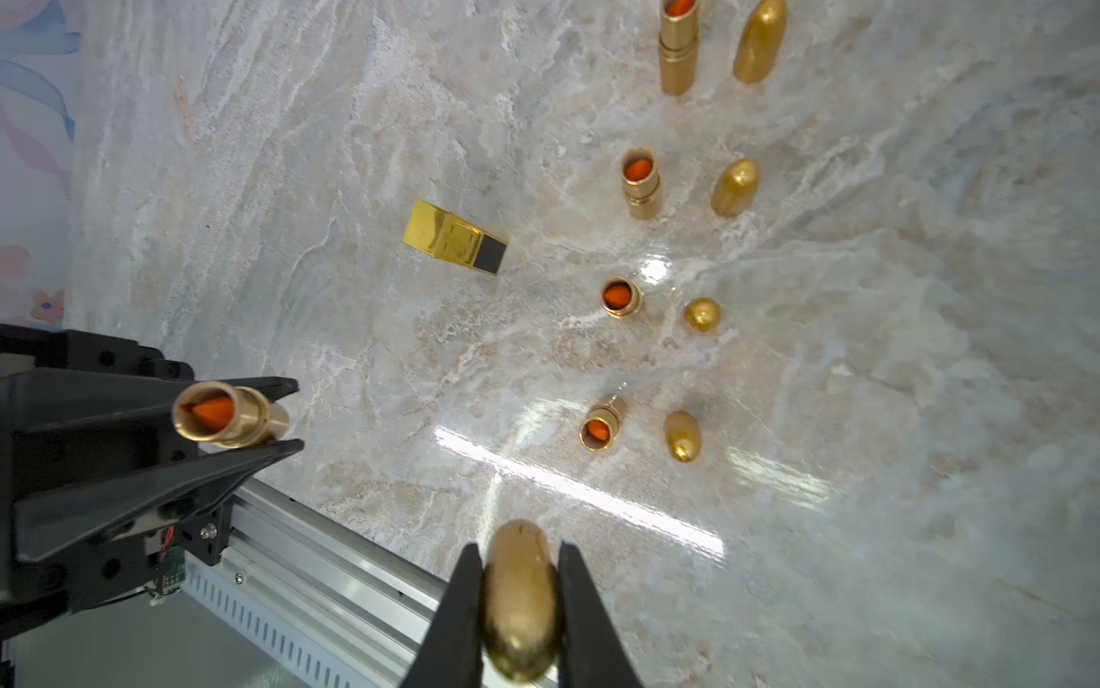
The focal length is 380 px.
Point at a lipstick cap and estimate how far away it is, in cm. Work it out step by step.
Position in the image: (518, 601)
Edge pixels: (483, 601), (557, 601)
Size in pixels = 557 - 483 = 74 px
Real size ~ 1.4 cm
Distance = focal length * real size / size in pixels = 380 * 1.4 / 74 = 7.2 cm
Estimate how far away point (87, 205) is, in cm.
44.2
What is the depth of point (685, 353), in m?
0.224
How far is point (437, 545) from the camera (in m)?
0.288
